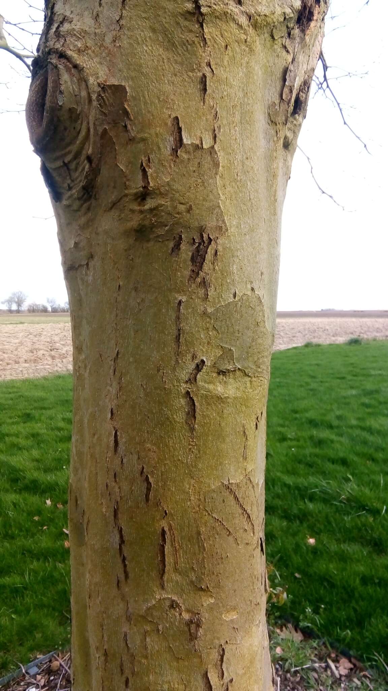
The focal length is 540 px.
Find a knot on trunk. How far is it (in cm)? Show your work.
Pixel: (59, 123)
Edges: (53, 56), (61, 197)
Apparent size = sqrt((61 - 53)^2 + (197 - 56)^2) = 141 px
Real size ≈ 25.1 cm
Distance from the camera = focal length * real size / apparent size = 540 * 25.1 / 141 = 96.1 cm
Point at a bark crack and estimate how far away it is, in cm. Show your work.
Pixel: (162, 556)
Edges: (162, 526), (163, 588)
Apparent size = sqrt((163 - 162)^2 + (588 - 526)^2) = 62 px
Real size ≈ 11.0 cm
Distance from the camera = focal length * real size / apparent size = 540 * 11.0 / 62 = 95.8 cm
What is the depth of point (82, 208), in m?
1.011
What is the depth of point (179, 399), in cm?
93.9
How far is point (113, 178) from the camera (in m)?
0.942
